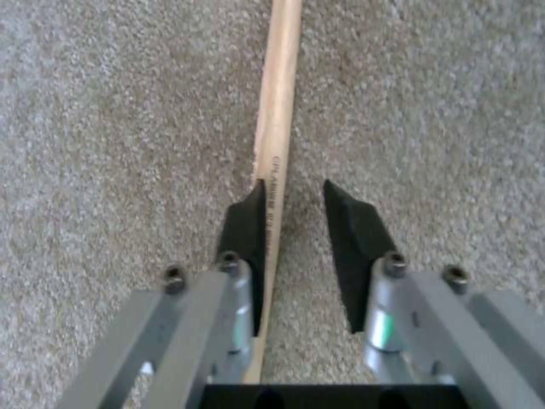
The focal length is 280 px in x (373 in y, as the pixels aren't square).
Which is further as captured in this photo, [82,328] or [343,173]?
[82,328]

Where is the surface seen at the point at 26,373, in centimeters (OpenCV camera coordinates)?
(-16.4, 8.5, 18.1)

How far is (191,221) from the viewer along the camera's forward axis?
0.15 m

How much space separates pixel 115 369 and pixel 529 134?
16.3 centimetres

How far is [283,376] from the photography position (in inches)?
5.54

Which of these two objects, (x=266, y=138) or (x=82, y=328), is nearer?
(x=266, y=138)

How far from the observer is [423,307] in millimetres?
68

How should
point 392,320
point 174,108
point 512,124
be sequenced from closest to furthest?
1. point 392,320
2. point 512,124
3. point 174,108

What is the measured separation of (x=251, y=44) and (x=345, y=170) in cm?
7.1

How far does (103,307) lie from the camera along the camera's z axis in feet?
0.55

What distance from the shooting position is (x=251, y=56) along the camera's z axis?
0.484ft

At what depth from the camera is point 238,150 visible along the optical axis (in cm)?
14.9

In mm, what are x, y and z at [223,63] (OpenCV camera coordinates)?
(-27, -58, 151)

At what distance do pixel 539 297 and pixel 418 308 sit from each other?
89 millimetres

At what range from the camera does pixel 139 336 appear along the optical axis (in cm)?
6.5

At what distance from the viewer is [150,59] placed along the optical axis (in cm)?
16.2

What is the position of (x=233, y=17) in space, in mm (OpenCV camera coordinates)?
(-21, -76, 150)

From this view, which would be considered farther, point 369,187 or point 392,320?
point 369,187

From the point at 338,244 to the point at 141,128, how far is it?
12.7 centimetres

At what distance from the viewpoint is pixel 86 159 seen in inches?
6.78

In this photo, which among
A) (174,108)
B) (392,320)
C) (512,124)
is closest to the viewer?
(392,320)

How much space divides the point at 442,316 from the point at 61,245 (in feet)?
0.69

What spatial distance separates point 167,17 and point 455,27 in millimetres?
151
